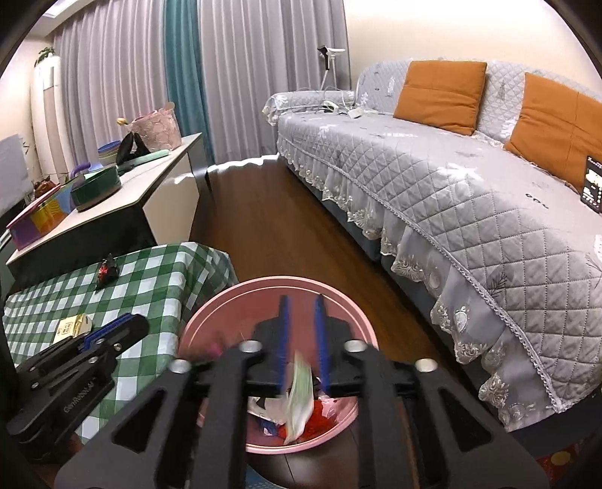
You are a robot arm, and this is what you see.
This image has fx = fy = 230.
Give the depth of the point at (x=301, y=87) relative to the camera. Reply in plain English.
Somewhere near 1.80 m.
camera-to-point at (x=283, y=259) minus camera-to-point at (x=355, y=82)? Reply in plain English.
That's about -0.93 m.
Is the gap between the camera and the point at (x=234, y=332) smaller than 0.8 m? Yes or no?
yes
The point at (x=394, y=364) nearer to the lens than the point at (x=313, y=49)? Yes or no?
yes
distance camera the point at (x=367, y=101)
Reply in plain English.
Approximately 1.41 m.
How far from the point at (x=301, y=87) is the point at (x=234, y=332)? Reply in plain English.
roughly 2.19 m
